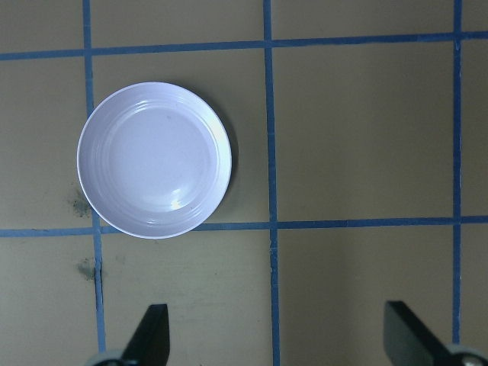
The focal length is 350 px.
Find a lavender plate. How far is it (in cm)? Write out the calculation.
Pixel: (154, 160)
Edge pixels: (154, 82), (154, 239)
Size in pixels = 239 - 82 = 157 px
Real size ≈ 20.1 cm
Depth = focal length * real size / size in pixels = 350 * 20.1 / 157 = 44.8 cm
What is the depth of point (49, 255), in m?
0.489
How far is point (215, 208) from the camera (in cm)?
45.4
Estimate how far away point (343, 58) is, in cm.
46.3
